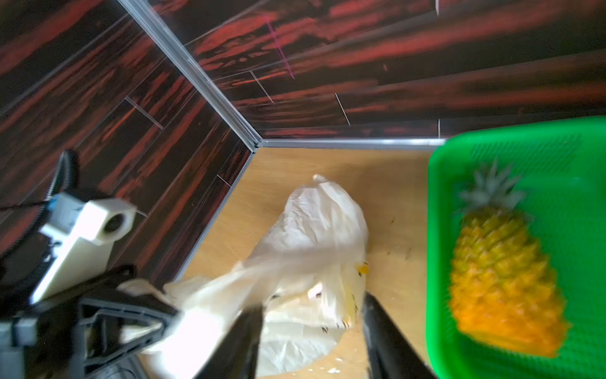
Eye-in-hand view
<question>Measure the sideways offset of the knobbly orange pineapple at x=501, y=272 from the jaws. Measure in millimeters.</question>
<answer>230 mm right</answer>
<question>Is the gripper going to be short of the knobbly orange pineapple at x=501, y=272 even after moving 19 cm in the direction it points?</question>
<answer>No</answer>
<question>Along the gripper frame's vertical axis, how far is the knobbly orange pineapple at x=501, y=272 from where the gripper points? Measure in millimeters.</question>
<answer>109 mm down</answer>
